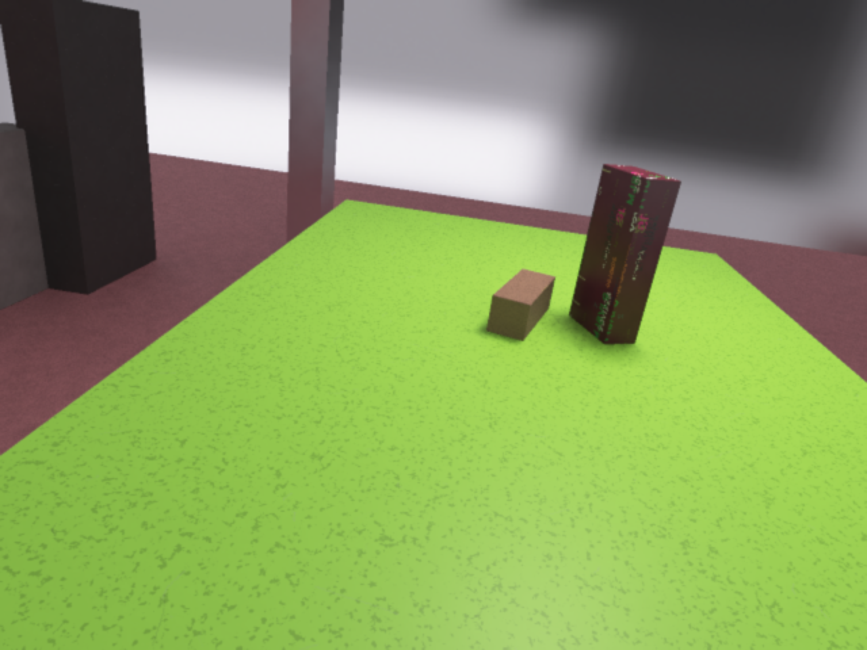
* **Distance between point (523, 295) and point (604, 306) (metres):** 0.104
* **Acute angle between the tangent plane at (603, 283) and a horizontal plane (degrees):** 90
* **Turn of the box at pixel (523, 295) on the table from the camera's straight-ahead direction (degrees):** 21
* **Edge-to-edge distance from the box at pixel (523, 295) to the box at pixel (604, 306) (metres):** 0.029
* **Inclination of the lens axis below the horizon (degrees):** 23
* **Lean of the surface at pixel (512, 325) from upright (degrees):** 0
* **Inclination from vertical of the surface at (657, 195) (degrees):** 0
